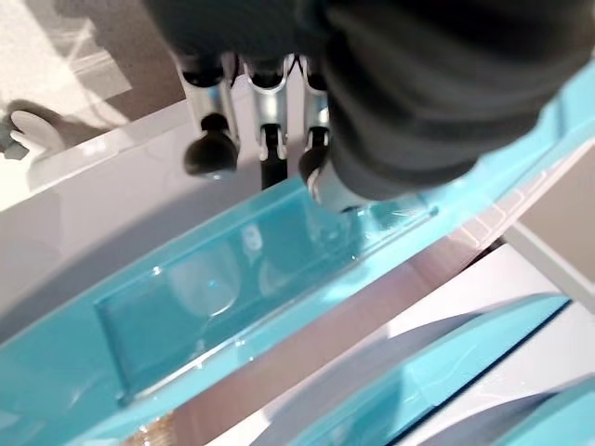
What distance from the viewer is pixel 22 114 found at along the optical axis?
45.6cm
